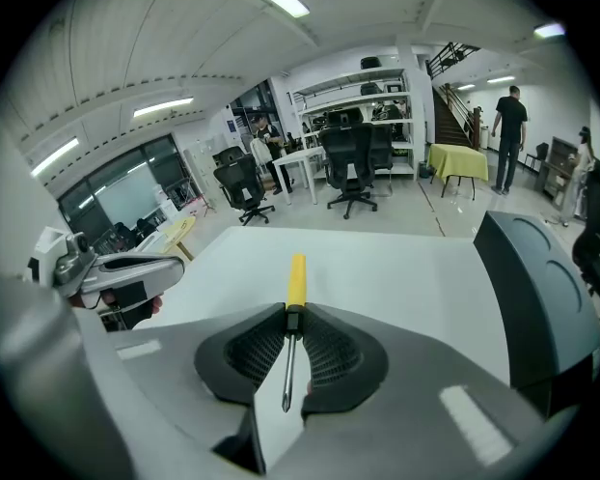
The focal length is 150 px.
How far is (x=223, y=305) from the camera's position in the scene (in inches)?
9.43

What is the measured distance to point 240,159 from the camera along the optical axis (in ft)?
4.792

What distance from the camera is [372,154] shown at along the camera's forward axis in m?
1.624

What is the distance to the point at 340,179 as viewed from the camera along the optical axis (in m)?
1.456

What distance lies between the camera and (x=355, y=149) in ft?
3.873

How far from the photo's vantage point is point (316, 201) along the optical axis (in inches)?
86.05

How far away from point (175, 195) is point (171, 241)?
4.054m

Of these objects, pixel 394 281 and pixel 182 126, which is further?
pixel 182 126

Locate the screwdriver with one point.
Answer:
[294, 274]

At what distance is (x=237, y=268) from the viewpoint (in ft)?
1.004

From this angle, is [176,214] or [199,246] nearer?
[199,246]

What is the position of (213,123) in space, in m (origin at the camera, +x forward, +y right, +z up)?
(3.469, -2.783, 3.761)

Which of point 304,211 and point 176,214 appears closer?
point 304,211

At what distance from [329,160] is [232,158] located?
3.522ft

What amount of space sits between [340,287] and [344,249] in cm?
8.1

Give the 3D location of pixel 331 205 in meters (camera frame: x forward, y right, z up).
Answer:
(2.060, 0.458, 0.505)

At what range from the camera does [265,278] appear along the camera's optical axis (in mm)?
267

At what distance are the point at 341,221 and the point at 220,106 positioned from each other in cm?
465.4
